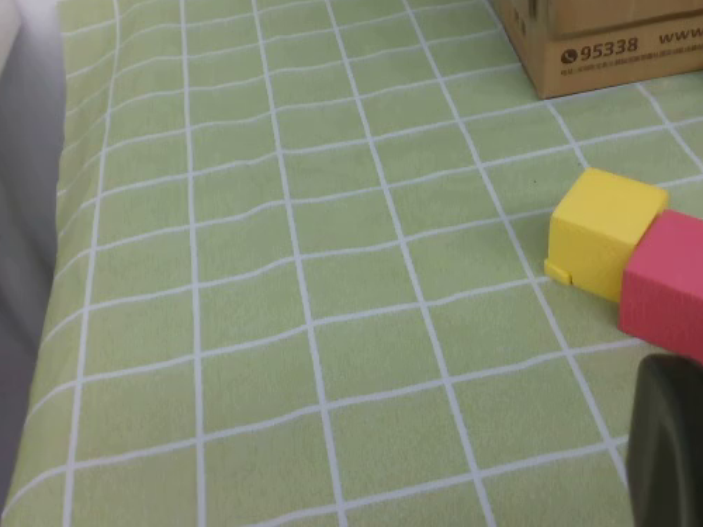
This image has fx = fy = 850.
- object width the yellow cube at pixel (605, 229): 1.4 inches
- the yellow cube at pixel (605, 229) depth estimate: 13.1 inches
